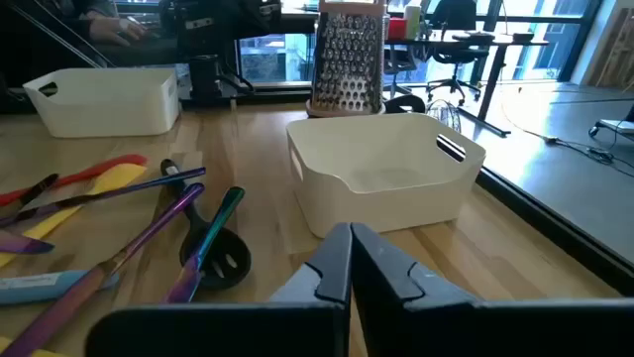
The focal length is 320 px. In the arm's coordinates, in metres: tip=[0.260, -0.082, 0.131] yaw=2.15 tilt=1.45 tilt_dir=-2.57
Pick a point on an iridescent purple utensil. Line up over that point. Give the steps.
Iridescent purple utensil: pixel (55, 315)
Where the gripper would land: below the image
Error right in the image: about -0.194 m
Error up in the image: about 0.063 m
Image right, in the arm's axes = (cos(yaw), sin(yaw)) = (cos(2.15), sin(2.15)) = (-0.547, 0.837)
Image up, in the arm's axes = (-sin(yaw), cos(yaw)) = (-0.837, -0.547)
Move = error right * image right + error up * image up = -0.194 * (-0.547, 0.837) + 0.063 * (-0.837, -0.547) = (0.053, -0.197) m
New position = tip + move = (0.260, -0.082) + (0.053, -0.197) = (0.313, -0.279) m
Distance to move = sqrt(0.053^2 + (-0.197)^2) = 0.204 m
Lined up to begin with (within 0.02 m)? 0.204 >= 0.02, so no
